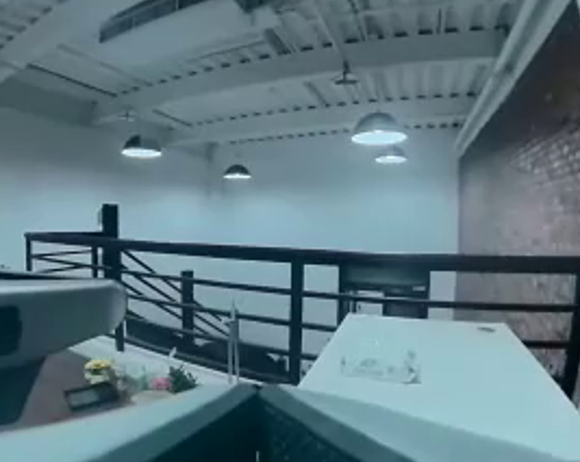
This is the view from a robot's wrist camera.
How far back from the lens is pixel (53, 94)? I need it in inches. 152.1in
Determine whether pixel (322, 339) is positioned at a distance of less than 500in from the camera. yes
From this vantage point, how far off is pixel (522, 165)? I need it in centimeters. 259.4cm
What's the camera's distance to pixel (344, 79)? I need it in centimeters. 285.9cm
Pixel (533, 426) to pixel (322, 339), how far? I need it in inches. 269.6in
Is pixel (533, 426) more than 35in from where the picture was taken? no
